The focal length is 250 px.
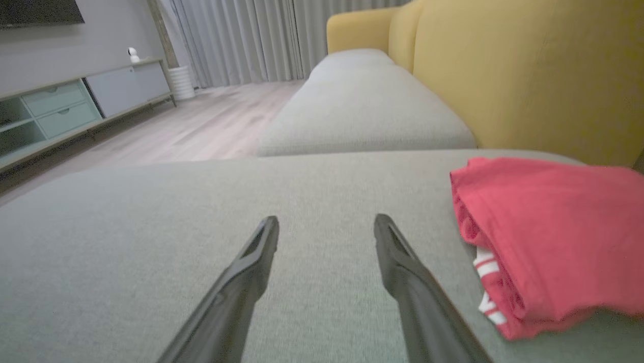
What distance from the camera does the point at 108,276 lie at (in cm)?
23.8

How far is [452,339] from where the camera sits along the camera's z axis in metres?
0.06

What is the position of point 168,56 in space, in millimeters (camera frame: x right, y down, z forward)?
(-1829, -1486, 3058)

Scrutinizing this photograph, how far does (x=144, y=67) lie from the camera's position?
2457 mm

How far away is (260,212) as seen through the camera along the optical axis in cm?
29.6

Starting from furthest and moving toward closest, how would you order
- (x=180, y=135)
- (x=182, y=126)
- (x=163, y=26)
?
(x=163, y=26) > (x=182, y=126) > (x=180, y=135)

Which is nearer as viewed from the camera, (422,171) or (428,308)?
(428,308)

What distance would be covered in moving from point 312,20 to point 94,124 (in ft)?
8.64

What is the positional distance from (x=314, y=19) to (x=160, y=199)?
3.56 metres

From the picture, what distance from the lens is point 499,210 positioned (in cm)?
20.7

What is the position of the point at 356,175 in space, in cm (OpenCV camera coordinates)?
(4.8, -0.9, 35.8)

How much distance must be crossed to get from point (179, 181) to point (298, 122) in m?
0.36

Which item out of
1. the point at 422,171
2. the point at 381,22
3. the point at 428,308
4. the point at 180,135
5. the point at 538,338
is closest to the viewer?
the point at 428,308

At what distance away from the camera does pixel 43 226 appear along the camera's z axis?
0.33m

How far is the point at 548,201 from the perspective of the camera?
199mm

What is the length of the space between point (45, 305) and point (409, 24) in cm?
181.3

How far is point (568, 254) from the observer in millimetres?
165

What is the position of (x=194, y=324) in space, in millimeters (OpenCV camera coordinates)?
(-32, 36, 59)

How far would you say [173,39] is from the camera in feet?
10.97

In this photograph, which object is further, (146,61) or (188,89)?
(188,89)

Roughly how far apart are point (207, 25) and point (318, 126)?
370.5 centimetres

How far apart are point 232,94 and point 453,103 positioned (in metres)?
2.97

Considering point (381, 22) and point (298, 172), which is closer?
point (298, 172)
